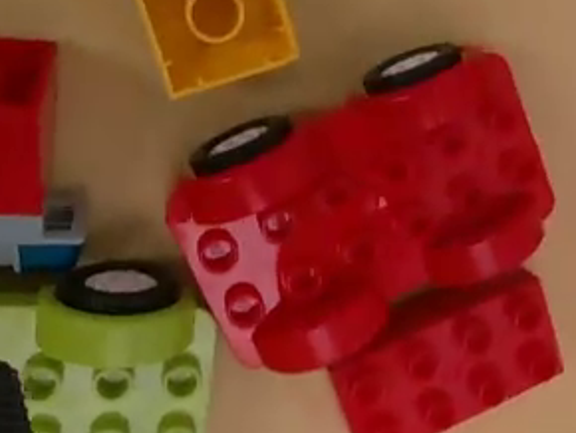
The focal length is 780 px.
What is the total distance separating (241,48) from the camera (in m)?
0.185

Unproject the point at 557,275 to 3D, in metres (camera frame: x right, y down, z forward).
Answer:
(0.085, 0.019, 0.240)

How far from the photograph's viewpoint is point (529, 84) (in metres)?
0.222

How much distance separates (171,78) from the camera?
0.181 m

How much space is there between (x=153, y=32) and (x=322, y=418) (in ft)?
0.407

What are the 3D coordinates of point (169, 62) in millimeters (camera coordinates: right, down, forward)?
(-27, -36, 181)

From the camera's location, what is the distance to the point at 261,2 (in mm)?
182

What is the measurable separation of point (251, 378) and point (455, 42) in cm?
11.2

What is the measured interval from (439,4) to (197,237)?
0.093 metres

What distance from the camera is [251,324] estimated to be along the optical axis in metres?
0.203

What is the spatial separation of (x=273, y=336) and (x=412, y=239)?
43mm

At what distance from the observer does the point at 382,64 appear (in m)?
0.206

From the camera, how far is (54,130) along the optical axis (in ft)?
0.675

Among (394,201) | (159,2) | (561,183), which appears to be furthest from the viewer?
(561,183)

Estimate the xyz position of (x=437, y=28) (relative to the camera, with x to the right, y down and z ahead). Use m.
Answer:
(0.043, -0.053, 0.214)

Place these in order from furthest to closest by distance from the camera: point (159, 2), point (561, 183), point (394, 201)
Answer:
point (561, 183)
point (394, 201)
point (159, 2)

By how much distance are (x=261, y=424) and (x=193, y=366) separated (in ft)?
0.130

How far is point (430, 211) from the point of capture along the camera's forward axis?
20.5cm

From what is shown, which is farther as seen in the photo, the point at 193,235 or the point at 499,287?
the point at 499,287

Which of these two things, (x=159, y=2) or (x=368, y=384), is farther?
(x=368, y=384)

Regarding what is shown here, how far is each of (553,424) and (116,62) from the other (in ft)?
0.577

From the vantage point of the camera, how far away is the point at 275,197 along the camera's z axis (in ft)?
0.628
